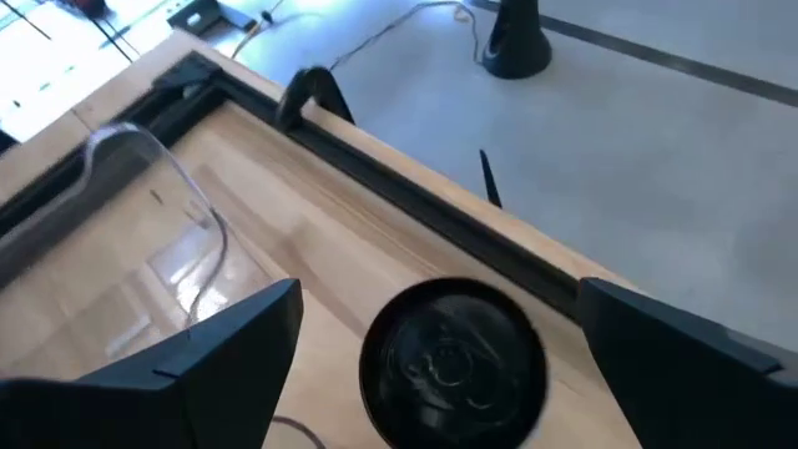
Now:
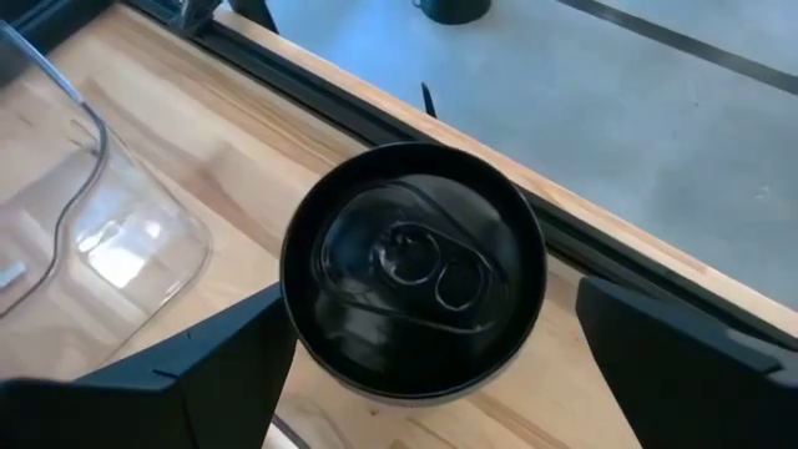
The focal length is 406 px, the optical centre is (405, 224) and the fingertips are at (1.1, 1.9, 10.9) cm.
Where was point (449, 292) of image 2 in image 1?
[475, 394]
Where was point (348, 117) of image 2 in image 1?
[408, 201]
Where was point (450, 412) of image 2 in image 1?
out of view
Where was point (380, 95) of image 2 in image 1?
[440, 181]
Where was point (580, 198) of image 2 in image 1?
[610, 274]
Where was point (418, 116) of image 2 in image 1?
[470, 201]
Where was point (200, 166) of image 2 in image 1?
[283, 238]
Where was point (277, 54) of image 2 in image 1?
[351, 145]
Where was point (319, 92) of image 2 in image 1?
[385, 179]
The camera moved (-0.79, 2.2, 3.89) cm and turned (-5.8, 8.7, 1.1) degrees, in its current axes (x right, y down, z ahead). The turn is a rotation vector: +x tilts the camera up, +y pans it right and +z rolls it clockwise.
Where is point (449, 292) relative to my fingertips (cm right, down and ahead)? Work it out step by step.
Same point in image 1: (475, 394)
Lens distortion: small
Corrected for the turn = (475, 394) rotated by (5.8, -8.7, -1.1) degrees = (414, 345)
Parallax in y = 345 - 292 = 53 px
Pixels from centre = 345 - 224 = 121 px
Depth = (focal length * move down - pixels from centre * move ahead) / parallax = (406 * 2.2 - 121 * 3.89) / 53 = (893.2 - 470.69) / 53 = 422.51 / 53 = 8.0 cm
Right of the camera = (x - centre x) * depth / focal length = (449 - 405) * 8.0 / 406 = 0.9 cm
Down from the camera = (y - centre y) * depth / focal length = (292 - 224) * 8.0 / 406 = 1.3 cm
Offset = (right, down, depth) - fingertips = (0.9, 1.3, 8.0) - (1.1, 1.9, 10.9) = (-0.2, -0.6, -2.9) cm
Between the fingers? maybe
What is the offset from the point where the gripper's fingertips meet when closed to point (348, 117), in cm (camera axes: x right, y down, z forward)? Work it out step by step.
Same point in image 1: (408, 201)
Lens distortion: small
Corrected for the turn = (408, 201) rotated by (5.8, -8.7, -1.1) degrees = (345, 159)
Parallax in y = 159 - 117 = 42 px
Pixels from centre = 159 - 224 = -65 px
Depth = (focal length * move down - pixels from centre * move ahead) / parallax = (406 * 2.2 - (-65) * 3.89) / 42 = (893.2 - (-252.85)) / 42 = 1146.05 / 42 = 27.3 cm
Right of the camera = (x - centre x) * depth / focal length = (348 - 405) * 27.3 / 406 = -3.8 cm
Down from the camera = (y - centre y) * depth / focal length = (117 - 224) * 27.3 / 406 = -7.2 cm
Offset = (right, down, depth) - fingertips = (-3.8, -7.2, 27.3) - (1.1, 1.9, 10.9) = (-4.9, -9.1, 16.4) cm
Between the fingers? no
